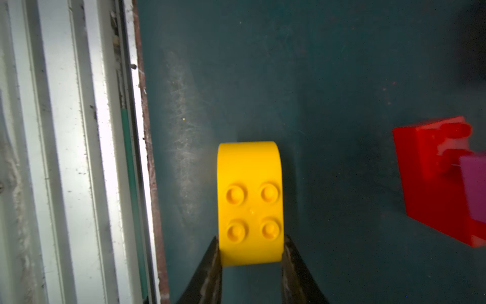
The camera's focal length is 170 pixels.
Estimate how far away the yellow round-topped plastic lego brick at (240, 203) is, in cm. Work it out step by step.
Actual size ≈ 3.2 cm
Edge pixels: (218, 204), (282, 202)
Size in the image = √((282 - 218)² + (204 - 202)²) = 64 px
Depth = focal length · actual size / size in the image = 170 · 3.2 / 64 = 8.5 cm
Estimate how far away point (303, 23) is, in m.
0.12
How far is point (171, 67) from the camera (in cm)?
12.0
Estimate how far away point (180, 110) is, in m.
0.12
